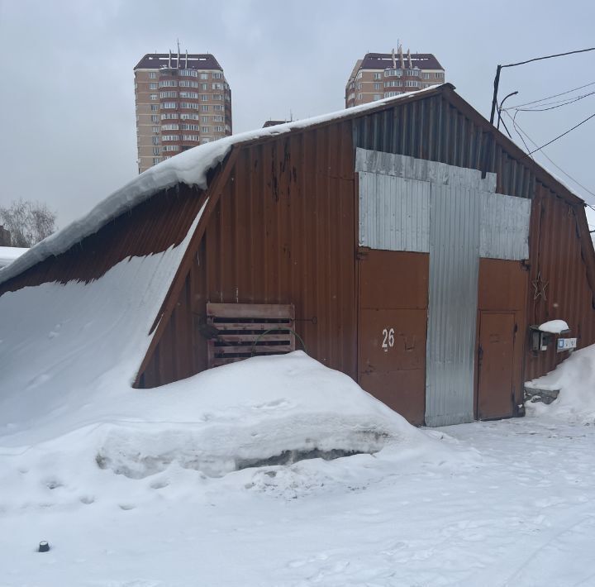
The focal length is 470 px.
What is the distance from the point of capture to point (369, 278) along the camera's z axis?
6.76 meters

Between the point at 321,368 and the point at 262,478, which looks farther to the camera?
the point at 321,368

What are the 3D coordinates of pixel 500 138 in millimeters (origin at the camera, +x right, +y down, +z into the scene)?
(3473, -2652, 8031)

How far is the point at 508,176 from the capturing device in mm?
8242

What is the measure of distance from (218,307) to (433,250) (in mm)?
3660

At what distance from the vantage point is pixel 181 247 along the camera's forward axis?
17.7 ft

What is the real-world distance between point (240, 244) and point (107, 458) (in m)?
2.89

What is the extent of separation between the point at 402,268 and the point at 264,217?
93.0 inches

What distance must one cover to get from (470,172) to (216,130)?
62992mm

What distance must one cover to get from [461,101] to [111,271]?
6.14 meters

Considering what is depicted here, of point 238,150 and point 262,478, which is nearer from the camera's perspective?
point 262,478

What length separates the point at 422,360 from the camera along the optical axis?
7301mm

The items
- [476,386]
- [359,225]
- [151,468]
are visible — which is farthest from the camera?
[476,386]

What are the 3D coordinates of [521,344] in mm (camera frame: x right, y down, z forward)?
(4076, 923, 8523)

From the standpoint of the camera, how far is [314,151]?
6.30m

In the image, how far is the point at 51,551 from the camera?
2.94m

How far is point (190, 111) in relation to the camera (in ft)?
200

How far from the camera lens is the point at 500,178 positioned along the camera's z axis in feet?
26.7

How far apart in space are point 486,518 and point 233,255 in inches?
148

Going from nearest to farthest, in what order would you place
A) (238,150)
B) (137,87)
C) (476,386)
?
(238,150)
(476,386)
(137,87)

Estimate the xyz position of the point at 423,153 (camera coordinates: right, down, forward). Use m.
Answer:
(1.96, -2.17, 7.28)

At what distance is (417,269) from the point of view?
7199mm

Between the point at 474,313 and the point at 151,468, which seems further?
the point at 474,313
